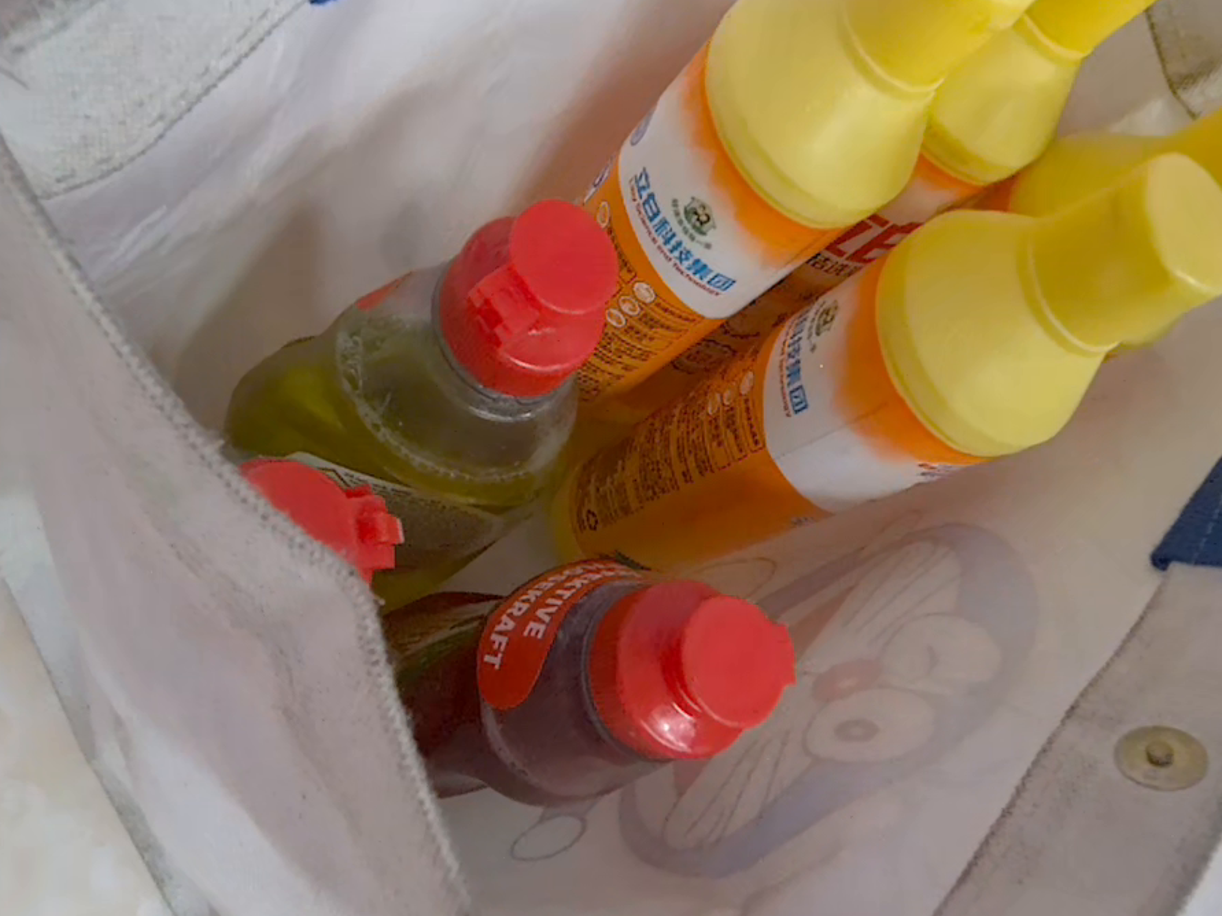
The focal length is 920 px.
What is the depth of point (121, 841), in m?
0.297
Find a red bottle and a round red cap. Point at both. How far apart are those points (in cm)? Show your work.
Red bottle: pixel (598, 678), depth ≈ 16.9 cm
Round red cap: pixel (525, 294), depth ≈ 16.2 cm
Gap in the image plane ≈ 6.6 cm
Depth gap = 16.9 - 16.2 = 0.7 cm
Distance = √(gap in the image plane² + depth gap²) = √(6.6² + 0.7²) = 6.6 cm
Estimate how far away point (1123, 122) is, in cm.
23.8
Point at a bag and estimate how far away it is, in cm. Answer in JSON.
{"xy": [369, 37], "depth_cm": 17.7}
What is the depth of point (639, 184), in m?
0.235
